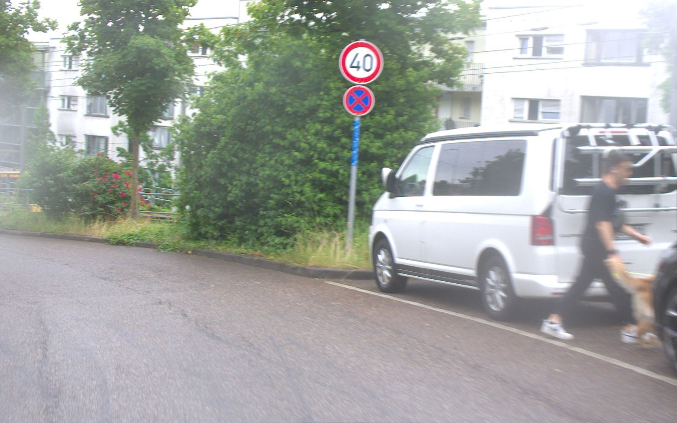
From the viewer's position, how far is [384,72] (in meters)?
16.8

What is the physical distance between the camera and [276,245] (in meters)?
21.1

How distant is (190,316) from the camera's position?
43.6 feet

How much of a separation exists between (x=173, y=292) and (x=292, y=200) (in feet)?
11.9

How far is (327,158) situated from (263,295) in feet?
11.2

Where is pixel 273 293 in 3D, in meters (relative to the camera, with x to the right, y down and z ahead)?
(-0.80, 1.09, 15.52)

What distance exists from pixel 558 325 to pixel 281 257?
8248mm

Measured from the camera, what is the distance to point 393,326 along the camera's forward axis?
12141 millimetres

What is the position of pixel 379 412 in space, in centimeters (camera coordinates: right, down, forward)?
(28, 135, 795)

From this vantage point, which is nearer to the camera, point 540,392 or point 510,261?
point 540,392

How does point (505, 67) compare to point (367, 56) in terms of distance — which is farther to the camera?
point (505, 67)

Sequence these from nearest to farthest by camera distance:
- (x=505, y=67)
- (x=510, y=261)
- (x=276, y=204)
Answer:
(x=510, y=261) → (x=276, y=204) → (x=505, y=67)

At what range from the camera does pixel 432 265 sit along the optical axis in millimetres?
13738

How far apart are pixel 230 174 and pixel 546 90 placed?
108 ft

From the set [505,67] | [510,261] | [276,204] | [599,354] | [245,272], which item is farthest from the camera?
[505,67]

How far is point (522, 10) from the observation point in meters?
52.6

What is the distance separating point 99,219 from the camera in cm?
2678

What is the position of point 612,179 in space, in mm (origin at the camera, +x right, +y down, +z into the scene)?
(2388, -239, 10441)

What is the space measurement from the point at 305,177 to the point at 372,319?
19.4ft

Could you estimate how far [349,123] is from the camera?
1753cm

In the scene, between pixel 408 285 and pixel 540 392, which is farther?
pixel 408 285

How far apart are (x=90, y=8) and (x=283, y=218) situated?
9.65m

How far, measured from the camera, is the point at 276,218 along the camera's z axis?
1957cm
